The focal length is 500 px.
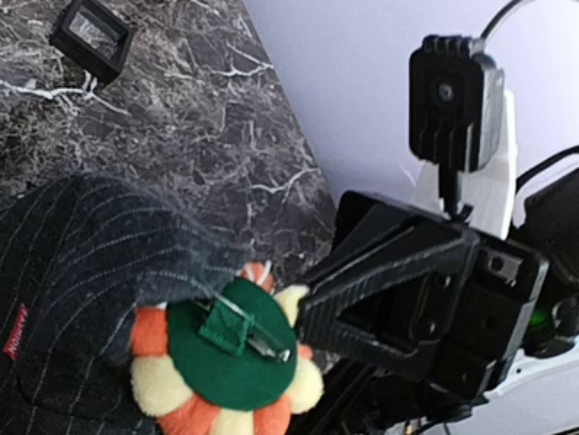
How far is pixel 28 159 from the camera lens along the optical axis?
0.316 meters

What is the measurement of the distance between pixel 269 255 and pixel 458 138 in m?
0.362

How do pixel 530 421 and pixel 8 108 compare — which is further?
pixel 530 421

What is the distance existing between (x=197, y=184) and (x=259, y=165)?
133 mm

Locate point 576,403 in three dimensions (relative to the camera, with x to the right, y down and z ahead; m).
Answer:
(0.458, 0.291, 0.664)

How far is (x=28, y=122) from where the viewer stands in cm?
32.7

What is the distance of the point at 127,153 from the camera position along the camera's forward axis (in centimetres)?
40.8

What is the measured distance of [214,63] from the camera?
0.597m

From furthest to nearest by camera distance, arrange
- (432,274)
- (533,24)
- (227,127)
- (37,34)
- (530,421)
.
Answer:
(530,421), (533,24), (227,127), (37,34), (432,274)

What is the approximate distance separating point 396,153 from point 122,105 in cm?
45.0

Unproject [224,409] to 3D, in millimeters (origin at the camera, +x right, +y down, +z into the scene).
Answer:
(-18, 53, 130)

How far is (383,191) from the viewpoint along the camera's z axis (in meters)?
0.765

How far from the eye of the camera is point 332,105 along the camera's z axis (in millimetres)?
784

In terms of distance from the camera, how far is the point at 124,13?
475mm

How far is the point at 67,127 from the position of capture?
35.8 centimetres

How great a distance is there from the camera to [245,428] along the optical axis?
5.15 inches

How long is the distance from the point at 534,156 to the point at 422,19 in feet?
0.865

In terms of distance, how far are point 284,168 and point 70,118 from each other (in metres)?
0.326

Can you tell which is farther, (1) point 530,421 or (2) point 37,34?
(1) point 530,421

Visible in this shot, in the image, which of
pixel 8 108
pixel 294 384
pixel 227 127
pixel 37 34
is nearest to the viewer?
pixel 294 384

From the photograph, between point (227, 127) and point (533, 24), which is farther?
point (533, 24)

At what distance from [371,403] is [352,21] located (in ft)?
1.863

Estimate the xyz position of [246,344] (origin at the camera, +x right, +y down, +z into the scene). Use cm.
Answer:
(-1.2, 3.6, 14.1)
